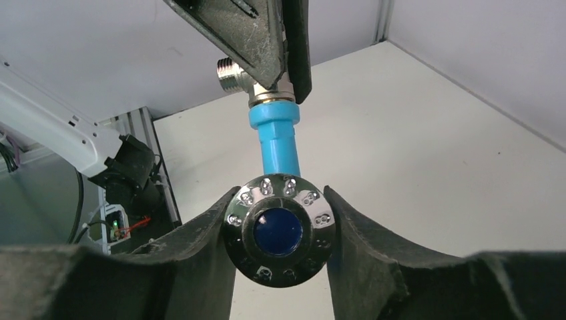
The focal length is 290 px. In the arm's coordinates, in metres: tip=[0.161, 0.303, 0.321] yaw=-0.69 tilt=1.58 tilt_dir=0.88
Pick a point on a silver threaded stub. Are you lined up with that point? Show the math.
Silver threaded stub: pixel (227, 68)
Spot straight below the gripper: (282, 192)
Offset right in the image ≈ -0.026 m
Offset up in the image ≈ 0.054 m
Image right, in the arm's axes = (cos(yaw), sin(yaw)) = (cos(-0.69), sin(-0.69)) = (0.771, -0.637)
Image up, in the arm's axes = (-sin(yaw), cos(yaw)) = (0.637, 0.771)
Move = offset right × image right + offset up × image up = -0.026 × (0.771, -0.637) + 0.054 × (0.637, 0.771) = (0.014, 0.058) m
New position = tip + move = (0.161, 0.303) + (0.014, 0.058) = (0.175, 0.361) m
Length of the move = √(0.014² + 0.058²) = 0.060 m
Lined up (within 0.02 m)? 0.060 ≥ 0.02, so no
